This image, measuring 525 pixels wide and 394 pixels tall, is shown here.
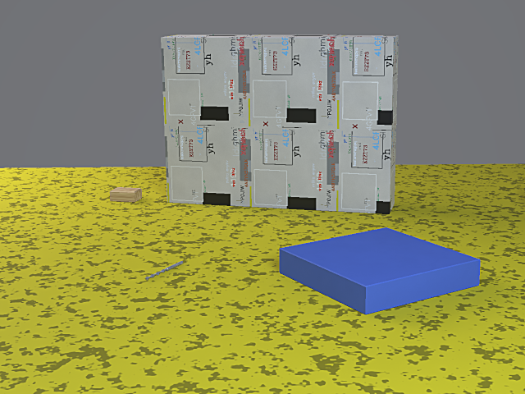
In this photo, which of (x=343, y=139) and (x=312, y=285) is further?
(x=343, y=139)

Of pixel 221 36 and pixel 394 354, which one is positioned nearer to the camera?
pixel 394 354

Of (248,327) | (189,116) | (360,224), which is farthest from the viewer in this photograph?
(189,116)

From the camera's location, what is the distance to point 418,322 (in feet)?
2.21

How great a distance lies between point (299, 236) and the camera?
911mm

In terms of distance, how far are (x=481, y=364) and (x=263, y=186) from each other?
0.47m

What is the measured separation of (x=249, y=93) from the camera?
1006 millimetres

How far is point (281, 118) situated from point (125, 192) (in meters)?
0.22

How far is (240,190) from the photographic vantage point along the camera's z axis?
103.7cm

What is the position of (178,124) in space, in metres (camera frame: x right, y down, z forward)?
(-0.102, -0.088, 1.038)

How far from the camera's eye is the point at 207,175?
3.423ft

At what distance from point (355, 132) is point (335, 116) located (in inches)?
1.16

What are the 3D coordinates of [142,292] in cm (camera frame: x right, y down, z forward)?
(-10.5, 8.3, 74.7)

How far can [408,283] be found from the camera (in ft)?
2.32

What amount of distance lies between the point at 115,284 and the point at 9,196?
0.40 m

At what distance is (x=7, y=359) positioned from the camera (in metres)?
0.61

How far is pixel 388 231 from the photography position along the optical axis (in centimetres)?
83.5

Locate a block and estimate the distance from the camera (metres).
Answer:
(125, 194), 1.068 metres
